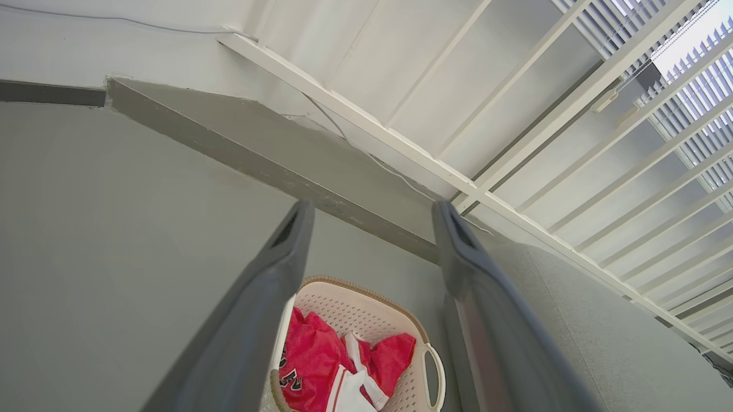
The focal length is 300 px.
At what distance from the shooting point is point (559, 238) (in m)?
1.203

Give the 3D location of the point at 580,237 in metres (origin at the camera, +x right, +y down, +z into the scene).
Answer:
(0.888, 0.129, 1.230)

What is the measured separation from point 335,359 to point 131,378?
291mm

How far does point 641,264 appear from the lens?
4.099 ft

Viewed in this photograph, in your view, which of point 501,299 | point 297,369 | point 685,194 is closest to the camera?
point 501,299

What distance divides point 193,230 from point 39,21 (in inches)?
17.73

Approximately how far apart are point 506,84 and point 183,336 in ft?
2.935

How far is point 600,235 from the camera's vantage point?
113.5 cm

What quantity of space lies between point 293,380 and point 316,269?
270 mm

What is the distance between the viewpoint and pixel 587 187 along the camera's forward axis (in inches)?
43.89

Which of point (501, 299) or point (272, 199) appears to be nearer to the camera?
point (501, 299)

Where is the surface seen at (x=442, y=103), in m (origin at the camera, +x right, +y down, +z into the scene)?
(0.274, -0.367, 1.054)

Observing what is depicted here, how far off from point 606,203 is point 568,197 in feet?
0.426

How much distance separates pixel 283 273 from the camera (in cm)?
7.8

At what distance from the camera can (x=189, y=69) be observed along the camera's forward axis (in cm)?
69.4

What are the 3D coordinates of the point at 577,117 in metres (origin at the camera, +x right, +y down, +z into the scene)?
(0.713, -0.300, 0.983)

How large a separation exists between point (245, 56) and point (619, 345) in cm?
99.7

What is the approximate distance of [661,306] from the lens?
4.656 feet

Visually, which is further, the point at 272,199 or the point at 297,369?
the point at 272,199

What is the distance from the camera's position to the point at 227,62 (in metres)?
0.738

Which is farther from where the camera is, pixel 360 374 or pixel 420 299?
pixel 420 299

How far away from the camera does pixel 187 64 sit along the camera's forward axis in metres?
0.678

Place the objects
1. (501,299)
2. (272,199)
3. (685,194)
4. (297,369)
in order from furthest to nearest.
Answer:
(685,194) → (272,199) → (297,369) → (501,299)
